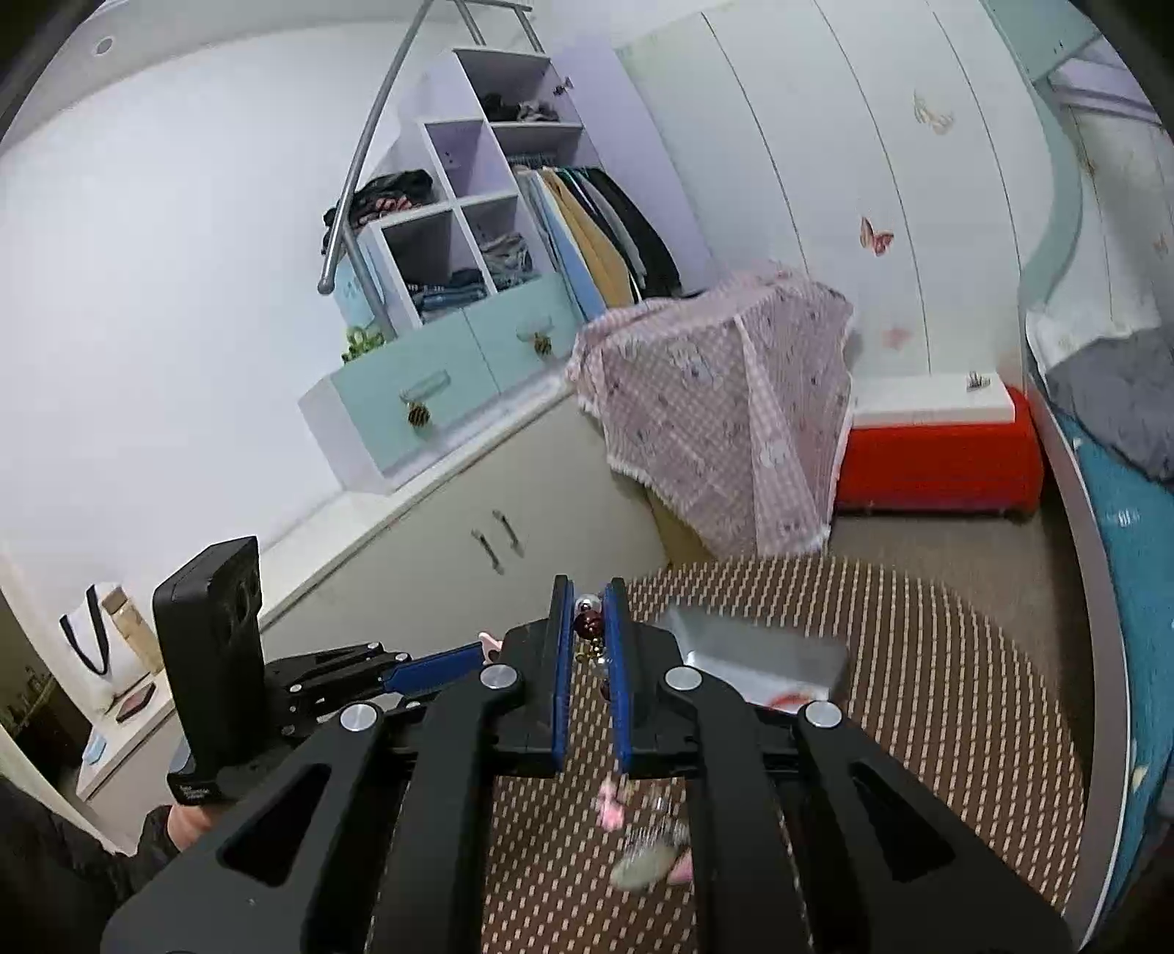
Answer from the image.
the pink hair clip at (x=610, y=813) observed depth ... 0.249 m
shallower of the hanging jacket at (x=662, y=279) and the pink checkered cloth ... the pink checkered cloth
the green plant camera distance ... 1.009 m
